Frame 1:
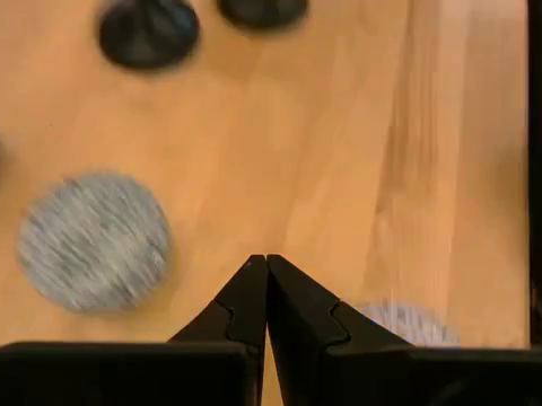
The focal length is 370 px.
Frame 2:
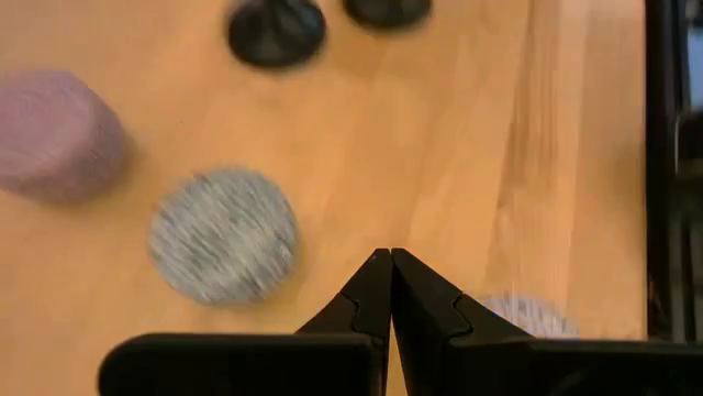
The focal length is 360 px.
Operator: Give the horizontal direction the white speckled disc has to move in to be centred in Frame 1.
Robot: Right.
